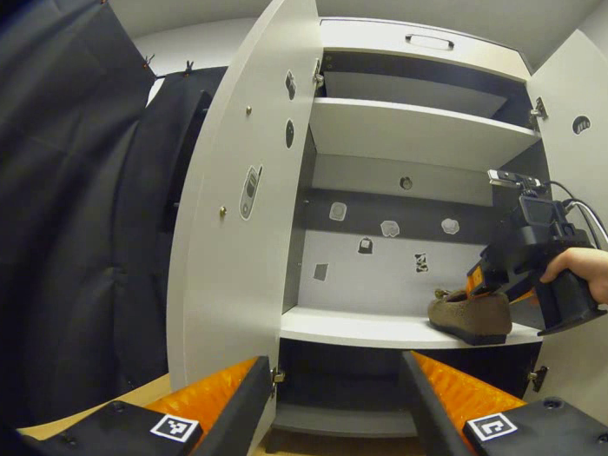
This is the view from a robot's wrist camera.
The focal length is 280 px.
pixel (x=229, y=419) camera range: 83 millimetres.
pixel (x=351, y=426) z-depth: 345 millimetres.
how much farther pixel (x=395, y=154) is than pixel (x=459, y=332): 274 millimetres.
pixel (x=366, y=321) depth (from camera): 521 millimetres.
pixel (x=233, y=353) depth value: 227 millimetres.
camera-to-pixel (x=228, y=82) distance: 193 millimetres.
